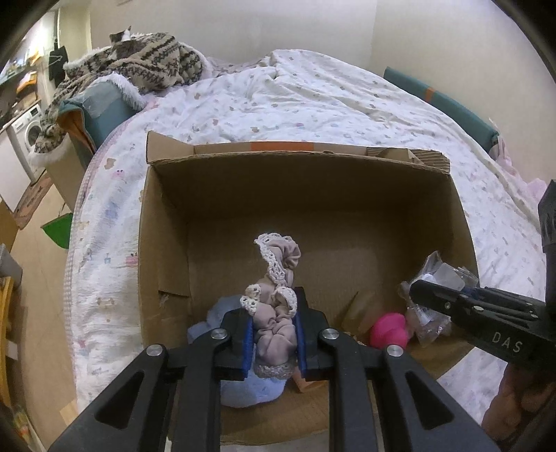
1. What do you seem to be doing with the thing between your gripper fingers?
Moving it into or out of a box
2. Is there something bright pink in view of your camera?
Yes, there is
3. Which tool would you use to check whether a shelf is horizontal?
A spirit level
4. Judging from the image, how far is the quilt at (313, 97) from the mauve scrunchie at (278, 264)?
78.0 centimetres
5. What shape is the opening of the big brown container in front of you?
Roughly rectangular
